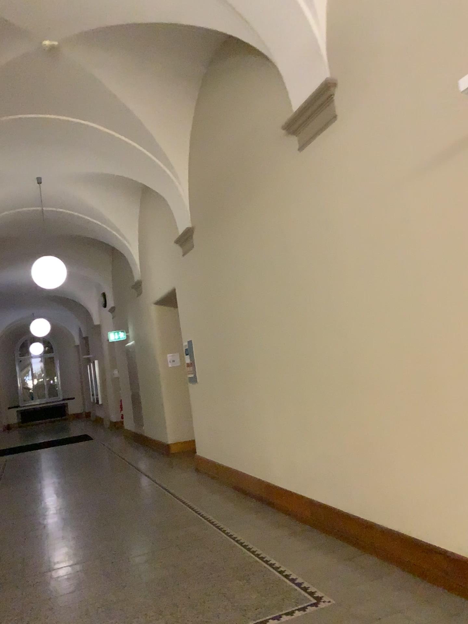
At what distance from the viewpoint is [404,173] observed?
3.02 meters

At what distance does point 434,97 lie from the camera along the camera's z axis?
277 centimetres

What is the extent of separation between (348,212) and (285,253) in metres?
0.97

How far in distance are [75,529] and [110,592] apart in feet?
4.90

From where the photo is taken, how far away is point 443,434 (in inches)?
114

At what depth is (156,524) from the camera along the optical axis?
189 inches

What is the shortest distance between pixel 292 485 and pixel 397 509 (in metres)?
1.46

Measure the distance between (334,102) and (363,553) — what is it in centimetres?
315

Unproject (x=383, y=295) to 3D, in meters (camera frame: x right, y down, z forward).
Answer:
(0.96, -0.07, 3.31)

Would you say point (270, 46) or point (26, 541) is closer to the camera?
point (270, 46)

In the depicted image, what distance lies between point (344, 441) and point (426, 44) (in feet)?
8.73

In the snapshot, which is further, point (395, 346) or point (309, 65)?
point (309, 65)

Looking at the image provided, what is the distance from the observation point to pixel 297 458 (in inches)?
179

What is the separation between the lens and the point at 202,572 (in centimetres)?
360

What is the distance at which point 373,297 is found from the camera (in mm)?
3402

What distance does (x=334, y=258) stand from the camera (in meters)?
3.78

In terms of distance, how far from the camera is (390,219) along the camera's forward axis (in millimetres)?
3176

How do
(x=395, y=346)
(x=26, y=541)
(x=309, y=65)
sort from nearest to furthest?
(x=395, y=346) → (x=309, y=65) → (x=26, y=541)

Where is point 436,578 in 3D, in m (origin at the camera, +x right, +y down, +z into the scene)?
(1.18, 1.58, 3.00)

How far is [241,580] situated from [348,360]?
1.64 metres

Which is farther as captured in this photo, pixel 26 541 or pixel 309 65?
pixel 26 541

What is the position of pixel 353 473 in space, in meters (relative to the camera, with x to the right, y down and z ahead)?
(0.88, 1.22, 3.77)

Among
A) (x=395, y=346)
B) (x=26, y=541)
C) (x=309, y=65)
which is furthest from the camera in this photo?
(x=26, y=541)
